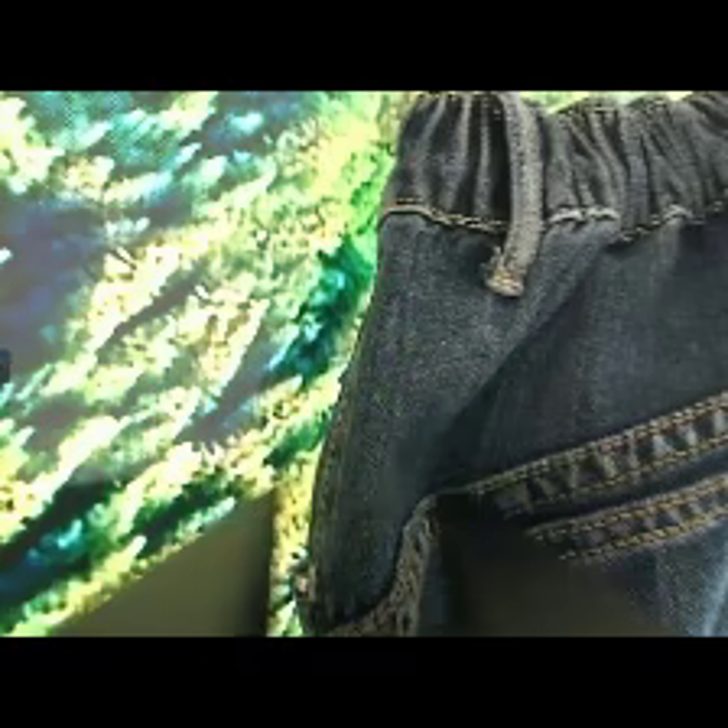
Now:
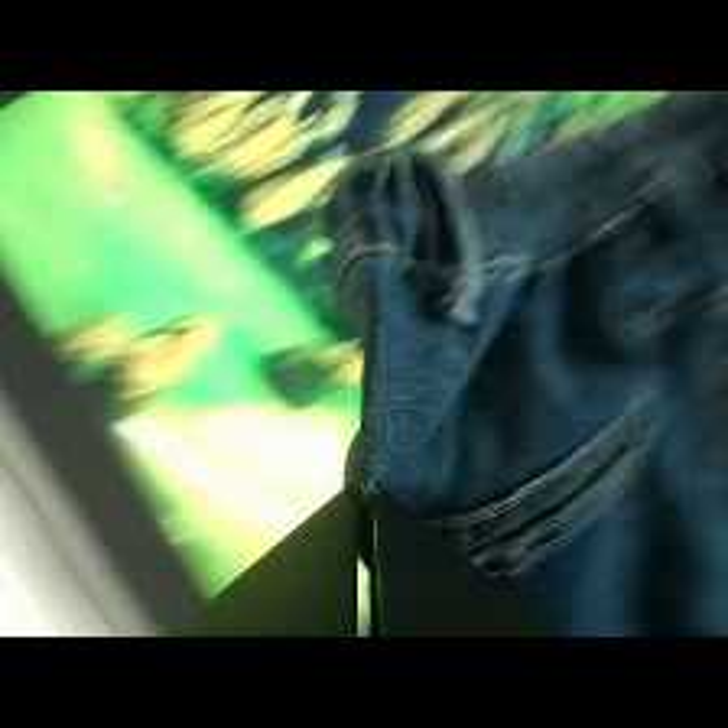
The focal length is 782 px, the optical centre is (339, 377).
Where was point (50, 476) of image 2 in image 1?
out of view
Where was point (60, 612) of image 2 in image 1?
out of view
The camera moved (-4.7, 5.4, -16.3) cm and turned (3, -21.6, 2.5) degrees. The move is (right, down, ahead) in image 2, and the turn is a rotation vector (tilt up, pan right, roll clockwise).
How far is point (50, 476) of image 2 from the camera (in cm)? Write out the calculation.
Same point in image 1: out of view, so can't triangulate
Depth ≈ 30.3 cm
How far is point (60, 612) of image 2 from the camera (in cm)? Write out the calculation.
Same point in image 1: out of view, so can't triangulate
Depth ≈ 29.4 cm
